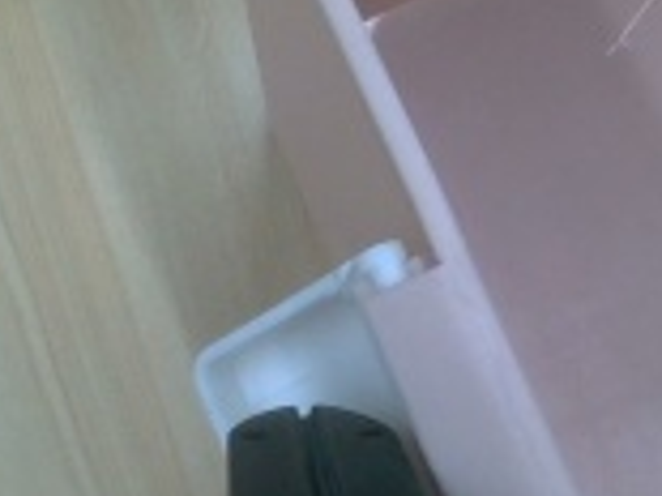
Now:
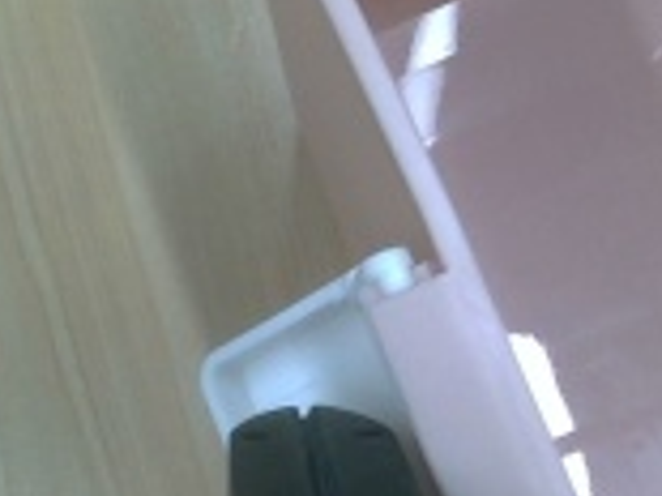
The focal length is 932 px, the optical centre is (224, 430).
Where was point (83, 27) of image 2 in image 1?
[48, 29]
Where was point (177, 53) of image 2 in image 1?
[144, 54]
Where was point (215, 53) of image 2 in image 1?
[183, 53]
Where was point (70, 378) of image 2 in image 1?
[46, 382]
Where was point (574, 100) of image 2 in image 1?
[540, 94]
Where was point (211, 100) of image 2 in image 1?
[180, 100]
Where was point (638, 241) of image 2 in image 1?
[607, 231]
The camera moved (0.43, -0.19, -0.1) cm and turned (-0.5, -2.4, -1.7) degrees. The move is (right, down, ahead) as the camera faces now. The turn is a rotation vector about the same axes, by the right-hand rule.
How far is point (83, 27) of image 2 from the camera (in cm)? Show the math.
Match in image 1: (48, 29)
Lens distortion: small
Corrected for the turn = (48, 29) rotated by (0.5, 2.4, 1.7) degrees = (100, 18)
Parallax in x = 100 - 83 = 17 px
Pixels from centre = 100 - 224 = -124 px
Depth = (focal length * move right - pixels from centre * move ahead) / parallax = (932 * 0.43 - (-124) * (-0.1)) / 17 = (400.76 - 12.4) / 17 = 388.36 / 17 = 22.8 cm
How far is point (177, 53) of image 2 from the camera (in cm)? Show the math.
Match in image 1: (144, 54)
Lens distortion: small
Corrected for the turn = (144, 54) rotated by (0.5, 2.4, 1.7) degrees = (194, 44)
Parallax in x = 194 - 177 = 17 px
Pixels from centre = 194 - 224 = -30 px
Depth = (focal length * move right - pixels from centre * move ahead) / parallax = (932 * 0.43 - (-30) * (-0.1)) / 17 = (400.76 - 3) / 17 = 397.76 / 17 = 23.4 cm
